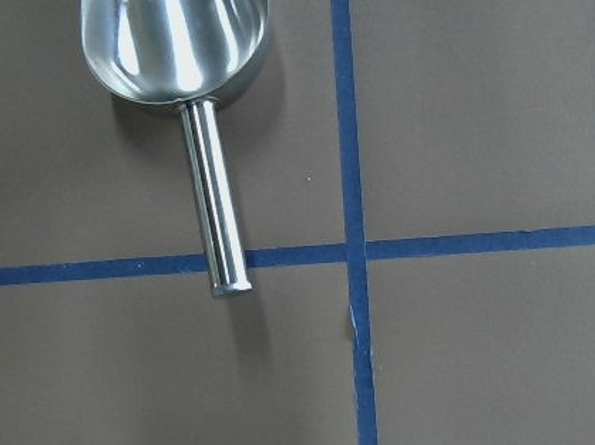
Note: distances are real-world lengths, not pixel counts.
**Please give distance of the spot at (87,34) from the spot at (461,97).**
Going straight from the spot at (87,34) to the spot at (461,97) covers 195 millimeters.

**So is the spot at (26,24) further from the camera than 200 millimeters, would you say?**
Yes

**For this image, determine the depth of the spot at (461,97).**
The range from the camera to the spot at (461,97) is 351 millimeters.

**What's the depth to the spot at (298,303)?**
Along the camera's viewing axis, the spot at (298,303) is 349 millimeters out.

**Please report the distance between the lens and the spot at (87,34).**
In camera coordinates, the spot at (87,34) has a depth of 335 millimeters.

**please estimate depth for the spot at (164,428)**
From the lens, the spot at (164,428) is about 350 millimeters away.

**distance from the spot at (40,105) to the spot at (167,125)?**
The straight-line distance between the spot at (40,105) and the spot at (167,125) is 74 millimeters.

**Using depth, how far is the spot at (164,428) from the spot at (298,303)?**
As the crow flies, the spot at (164,428) to the spot at (298,303) is 99 millimeters.

